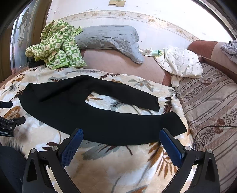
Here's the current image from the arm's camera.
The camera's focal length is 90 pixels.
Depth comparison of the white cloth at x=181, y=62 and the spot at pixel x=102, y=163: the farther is the white cloth at x=181, y=62.
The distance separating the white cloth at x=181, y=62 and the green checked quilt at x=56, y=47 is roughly 862 millimeters.
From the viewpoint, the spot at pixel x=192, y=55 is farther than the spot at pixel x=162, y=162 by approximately 262 millimeters.
